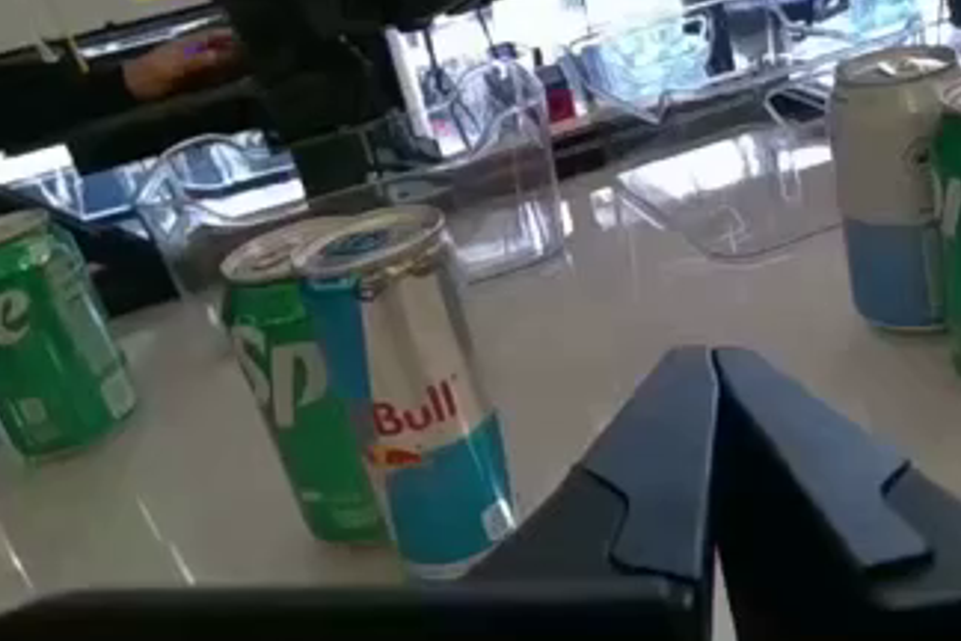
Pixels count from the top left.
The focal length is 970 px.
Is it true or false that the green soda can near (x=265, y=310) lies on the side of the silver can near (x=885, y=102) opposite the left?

false

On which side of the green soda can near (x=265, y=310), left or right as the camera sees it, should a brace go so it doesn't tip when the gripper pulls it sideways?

right

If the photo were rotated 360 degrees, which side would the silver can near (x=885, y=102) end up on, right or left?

right

